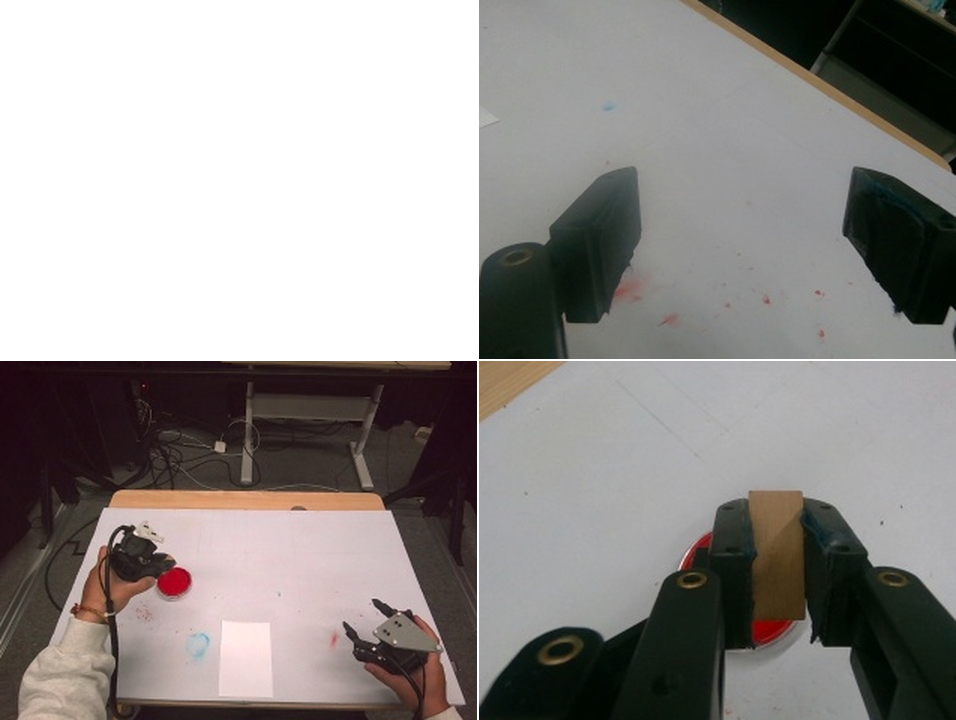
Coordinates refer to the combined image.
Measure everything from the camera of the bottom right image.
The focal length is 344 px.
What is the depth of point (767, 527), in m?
0.105
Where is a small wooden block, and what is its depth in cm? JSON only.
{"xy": [780, 554], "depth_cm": 10.4}
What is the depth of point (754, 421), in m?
0.256
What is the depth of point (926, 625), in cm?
6.4
